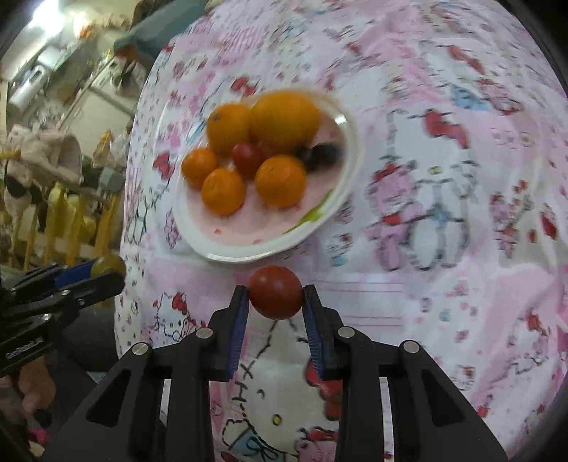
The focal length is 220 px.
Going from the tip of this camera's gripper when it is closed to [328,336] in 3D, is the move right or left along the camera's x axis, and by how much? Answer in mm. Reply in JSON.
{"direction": "right", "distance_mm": 20}

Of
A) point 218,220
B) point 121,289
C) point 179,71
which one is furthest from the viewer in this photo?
point 179,71

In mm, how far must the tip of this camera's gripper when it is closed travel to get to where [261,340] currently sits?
60

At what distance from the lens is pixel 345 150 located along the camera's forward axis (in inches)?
6.34

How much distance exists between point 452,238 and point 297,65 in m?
0.256

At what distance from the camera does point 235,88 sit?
262 millimetres

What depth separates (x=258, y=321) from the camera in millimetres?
170

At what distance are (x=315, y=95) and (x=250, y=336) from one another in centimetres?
23.2

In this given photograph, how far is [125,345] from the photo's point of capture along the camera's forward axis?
0.699 ft

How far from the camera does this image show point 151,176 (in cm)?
25.3

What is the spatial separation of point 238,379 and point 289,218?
0.143 m

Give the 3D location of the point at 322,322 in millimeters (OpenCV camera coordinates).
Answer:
(20, 35, 85)

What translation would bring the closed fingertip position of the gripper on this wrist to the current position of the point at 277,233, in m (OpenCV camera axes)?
(0.001, -0.039, 0.042)

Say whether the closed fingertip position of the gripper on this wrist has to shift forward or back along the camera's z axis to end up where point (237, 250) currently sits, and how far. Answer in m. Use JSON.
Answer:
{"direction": "forward", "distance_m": 0.040}

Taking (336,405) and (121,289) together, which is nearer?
(336,405)

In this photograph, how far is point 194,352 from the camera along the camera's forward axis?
0.066m

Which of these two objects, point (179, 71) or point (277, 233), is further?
point (179, 71)

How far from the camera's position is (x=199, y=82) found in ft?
0.975

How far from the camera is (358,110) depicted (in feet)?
0.571

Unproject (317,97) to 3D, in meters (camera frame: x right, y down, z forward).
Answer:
(0.042, -0.137, 0.182)

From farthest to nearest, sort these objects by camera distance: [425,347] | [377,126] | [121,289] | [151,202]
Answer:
1. [151,202]
2. [377,126]
3. [121,289]
4. [425,347]

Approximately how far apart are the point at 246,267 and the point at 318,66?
24.6cm

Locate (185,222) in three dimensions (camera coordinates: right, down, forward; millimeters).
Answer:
(-88, -14, 203)

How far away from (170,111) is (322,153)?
286mm

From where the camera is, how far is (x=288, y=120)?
161 mm

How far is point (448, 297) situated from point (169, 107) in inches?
17.30

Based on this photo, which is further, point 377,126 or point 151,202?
point 151,202
